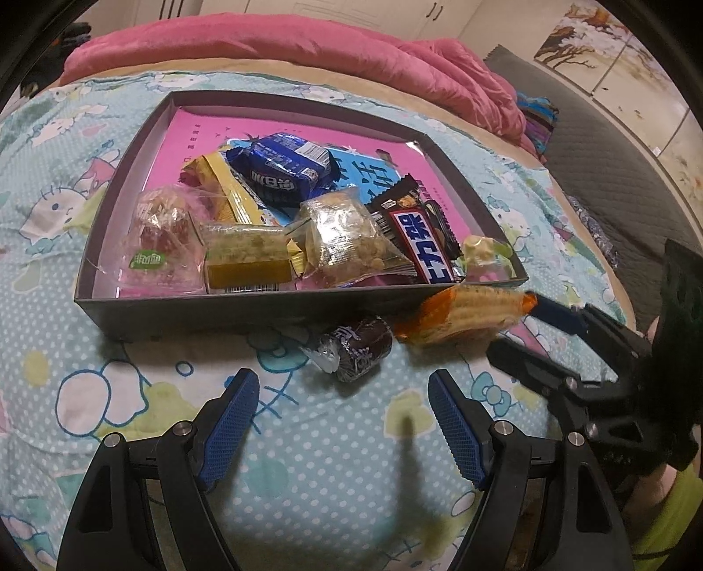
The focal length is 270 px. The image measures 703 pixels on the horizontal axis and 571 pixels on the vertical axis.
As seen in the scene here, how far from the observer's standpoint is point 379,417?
0.129 meters

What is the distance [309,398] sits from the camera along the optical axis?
0.122 metres

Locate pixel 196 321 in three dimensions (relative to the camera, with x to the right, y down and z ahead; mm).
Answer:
(-65, 9, 105)

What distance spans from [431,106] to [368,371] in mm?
711

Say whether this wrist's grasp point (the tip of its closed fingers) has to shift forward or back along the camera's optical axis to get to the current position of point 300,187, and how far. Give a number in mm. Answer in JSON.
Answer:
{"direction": "forward", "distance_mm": 21}

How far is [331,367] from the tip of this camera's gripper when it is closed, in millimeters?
15

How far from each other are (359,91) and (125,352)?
512 mm

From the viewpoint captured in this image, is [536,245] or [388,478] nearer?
[388,478]

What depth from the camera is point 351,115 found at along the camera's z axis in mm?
249

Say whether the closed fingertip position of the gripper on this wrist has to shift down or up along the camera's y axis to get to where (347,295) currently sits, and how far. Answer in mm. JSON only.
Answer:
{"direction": "up", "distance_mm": 37}

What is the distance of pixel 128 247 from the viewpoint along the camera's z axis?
0.088m

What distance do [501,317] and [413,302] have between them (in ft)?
0.220

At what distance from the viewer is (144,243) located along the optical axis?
9.0 centimetres

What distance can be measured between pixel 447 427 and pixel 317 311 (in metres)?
0.077

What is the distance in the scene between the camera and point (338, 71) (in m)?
0.445

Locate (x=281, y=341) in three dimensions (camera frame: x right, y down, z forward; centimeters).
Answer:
(-3.2, 2.0, 13.1)

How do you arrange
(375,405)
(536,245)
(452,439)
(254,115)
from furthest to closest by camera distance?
(536,245) > (254,115) > (375,405) > (452,439)

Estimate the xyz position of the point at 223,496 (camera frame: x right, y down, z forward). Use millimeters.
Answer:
(-52, 83, 84)

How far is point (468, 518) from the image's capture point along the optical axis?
0.116 metres

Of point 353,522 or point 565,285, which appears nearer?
point 353,522

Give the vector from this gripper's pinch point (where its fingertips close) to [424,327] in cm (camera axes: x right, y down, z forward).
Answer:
(4.4, -2.0, 1.8)

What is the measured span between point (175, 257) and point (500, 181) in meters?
0.492

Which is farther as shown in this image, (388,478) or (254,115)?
(254,115)

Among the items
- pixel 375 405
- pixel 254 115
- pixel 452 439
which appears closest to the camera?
pixel 452 439

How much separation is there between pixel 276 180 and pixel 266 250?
0.070 meters

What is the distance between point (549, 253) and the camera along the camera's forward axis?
34.0cm

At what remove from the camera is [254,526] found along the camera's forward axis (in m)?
0.081
